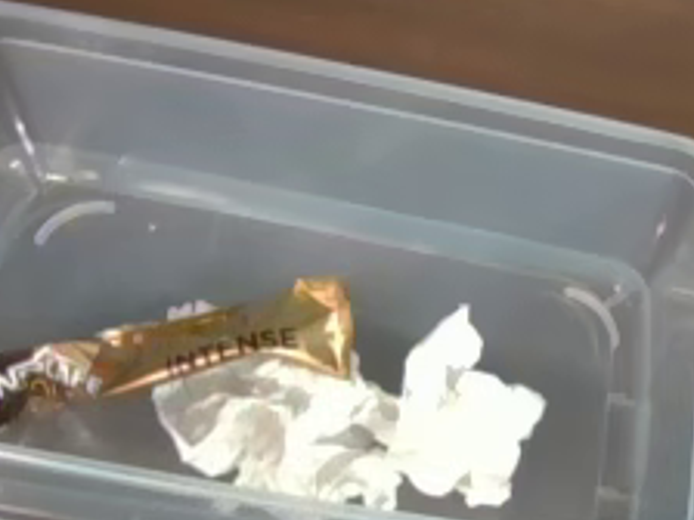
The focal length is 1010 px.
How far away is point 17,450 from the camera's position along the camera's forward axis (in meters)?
0.336

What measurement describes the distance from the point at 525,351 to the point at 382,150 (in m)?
0.113

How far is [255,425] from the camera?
408 mm

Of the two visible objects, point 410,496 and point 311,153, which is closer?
point 410,496

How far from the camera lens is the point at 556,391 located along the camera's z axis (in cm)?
45.7

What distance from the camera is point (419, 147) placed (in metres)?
0.450

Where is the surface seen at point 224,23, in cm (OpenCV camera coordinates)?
(-6.2, -12.7, 58.9)

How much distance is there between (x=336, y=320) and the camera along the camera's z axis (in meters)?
0.420

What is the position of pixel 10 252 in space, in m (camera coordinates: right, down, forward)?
(-0.148, -0.001, 0.495)

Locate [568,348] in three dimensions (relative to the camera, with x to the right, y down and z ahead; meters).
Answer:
(0.105, 0.041, 0.469)

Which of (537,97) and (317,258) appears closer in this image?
(317,258)

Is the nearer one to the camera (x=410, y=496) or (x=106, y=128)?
(x=410, y=496)

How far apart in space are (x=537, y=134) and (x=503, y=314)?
9.5 centimetres

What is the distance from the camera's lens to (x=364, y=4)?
0.599 metres

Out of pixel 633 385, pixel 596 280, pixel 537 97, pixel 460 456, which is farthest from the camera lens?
pixel 537 97

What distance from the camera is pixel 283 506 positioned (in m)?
0.330

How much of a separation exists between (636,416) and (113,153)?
10.76 inches

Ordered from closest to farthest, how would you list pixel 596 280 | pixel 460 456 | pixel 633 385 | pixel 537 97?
pixel 460 456 < pixel 633 385 < pixel 596 280 < pixel 537 97

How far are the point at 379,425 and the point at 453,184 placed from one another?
122mm

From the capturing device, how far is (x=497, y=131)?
430 mm

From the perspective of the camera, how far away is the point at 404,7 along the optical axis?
599 millimetres

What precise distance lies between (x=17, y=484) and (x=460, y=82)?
0.317 metres

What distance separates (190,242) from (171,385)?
9.7 cm
